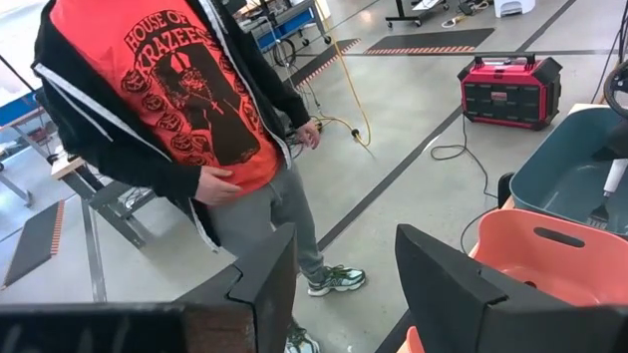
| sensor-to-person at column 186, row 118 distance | 0.70 m. |
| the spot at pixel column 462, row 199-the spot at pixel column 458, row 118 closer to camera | The spot at pixel column 462, row 199. |
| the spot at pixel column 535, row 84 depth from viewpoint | 1.73 m. |
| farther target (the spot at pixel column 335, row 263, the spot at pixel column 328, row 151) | The spot at pixel column 328, row 151. |
